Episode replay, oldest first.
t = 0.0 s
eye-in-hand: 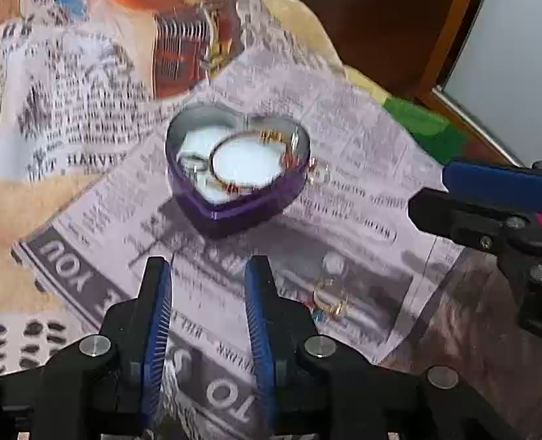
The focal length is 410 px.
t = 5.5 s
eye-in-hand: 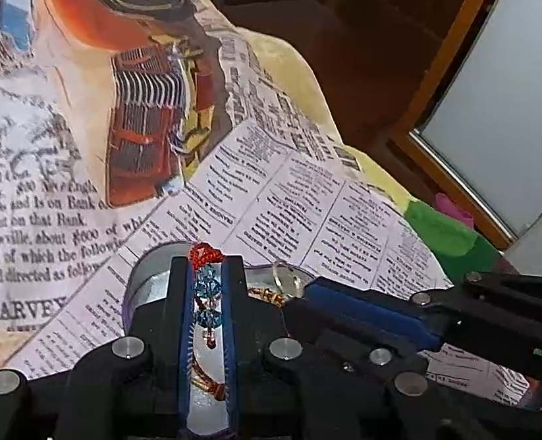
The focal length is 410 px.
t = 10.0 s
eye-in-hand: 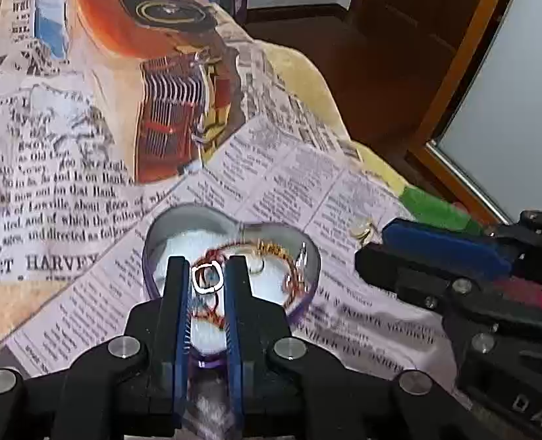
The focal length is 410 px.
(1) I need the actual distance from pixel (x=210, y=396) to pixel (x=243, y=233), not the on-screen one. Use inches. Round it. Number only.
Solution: 4
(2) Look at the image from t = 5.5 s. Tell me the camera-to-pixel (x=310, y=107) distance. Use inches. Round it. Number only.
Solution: 19
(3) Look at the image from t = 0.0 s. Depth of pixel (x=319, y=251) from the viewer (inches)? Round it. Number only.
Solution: 10
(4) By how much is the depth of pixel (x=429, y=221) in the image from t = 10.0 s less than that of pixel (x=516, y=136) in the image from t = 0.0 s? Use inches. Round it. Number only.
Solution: 31
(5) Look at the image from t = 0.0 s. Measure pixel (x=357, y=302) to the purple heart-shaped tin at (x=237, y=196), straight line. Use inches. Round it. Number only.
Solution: 4
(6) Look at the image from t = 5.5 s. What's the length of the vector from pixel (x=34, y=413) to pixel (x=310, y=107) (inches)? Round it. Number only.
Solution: 18
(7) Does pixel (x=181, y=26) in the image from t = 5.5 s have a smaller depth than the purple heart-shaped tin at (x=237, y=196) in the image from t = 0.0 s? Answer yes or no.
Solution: No
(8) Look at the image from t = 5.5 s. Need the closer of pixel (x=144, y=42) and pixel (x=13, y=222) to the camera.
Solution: pixel (x=13, y=222)
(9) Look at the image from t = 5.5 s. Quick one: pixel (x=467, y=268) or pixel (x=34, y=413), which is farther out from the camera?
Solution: pixel (x=467, y=268)
